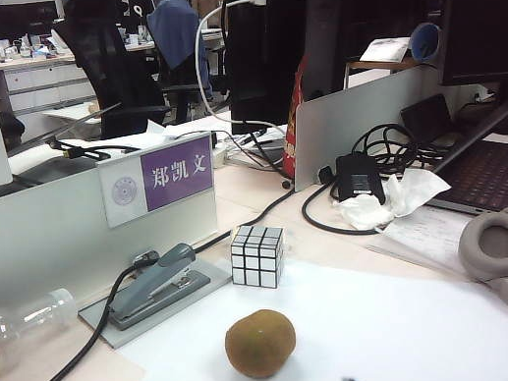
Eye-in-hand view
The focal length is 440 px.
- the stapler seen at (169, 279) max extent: 0.11 m
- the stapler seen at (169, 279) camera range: 0.54 m
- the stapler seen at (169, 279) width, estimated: 0.05 m
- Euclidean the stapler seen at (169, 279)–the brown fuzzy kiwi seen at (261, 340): 0.16 m
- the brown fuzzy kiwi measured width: 0.07 m
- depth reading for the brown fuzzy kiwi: 0.41 m
